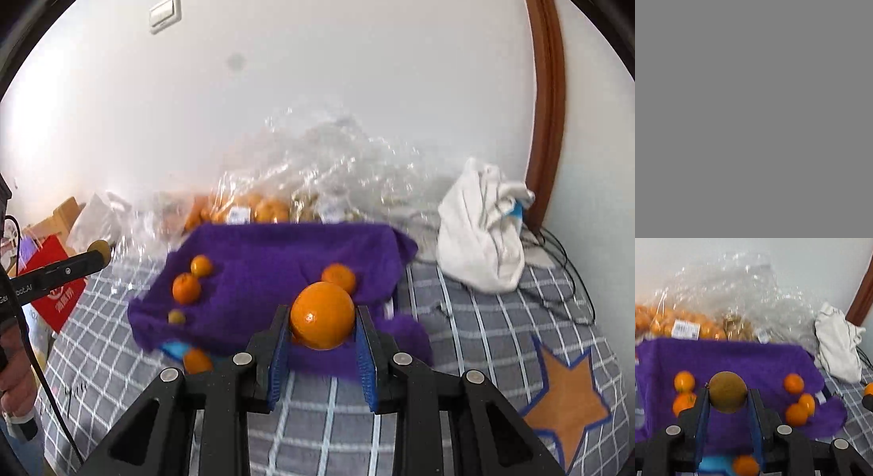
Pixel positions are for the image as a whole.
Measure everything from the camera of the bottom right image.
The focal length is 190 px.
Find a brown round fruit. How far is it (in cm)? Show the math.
Pixel: (727, 391)
Edge pixels: (723, 371), (733, 412)
Size in pixels = sqrt((733 - 723)^2 + (412 - 371)^2) = 42 px
Physical size: about 2.7 cm
Depth = focal length * physical size / size in pixels = 190 * 2.7 / 42 = 12.2 cm
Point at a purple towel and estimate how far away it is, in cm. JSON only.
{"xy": [731, 357], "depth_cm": 38.0}
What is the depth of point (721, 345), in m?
0.37
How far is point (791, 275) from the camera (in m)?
0.50
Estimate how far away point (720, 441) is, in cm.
24.8
